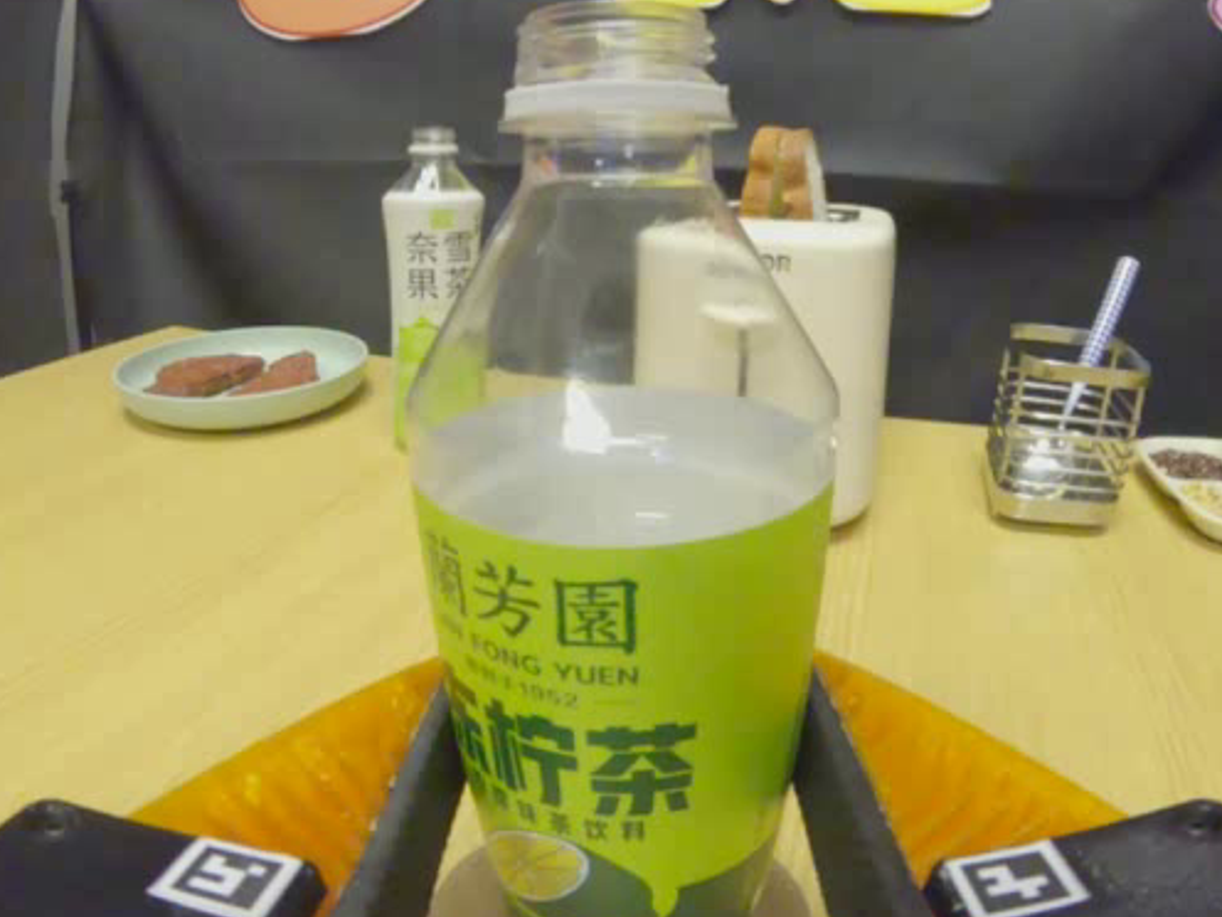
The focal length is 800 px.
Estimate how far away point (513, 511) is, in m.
0.09
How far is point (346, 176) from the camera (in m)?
0.75
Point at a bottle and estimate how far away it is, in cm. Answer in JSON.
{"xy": [622, 427], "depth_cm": 9.4}
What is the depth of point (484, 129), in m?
0.70
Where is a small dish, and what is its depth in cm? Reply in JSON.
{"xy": [173, 407], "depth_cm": 50.0}
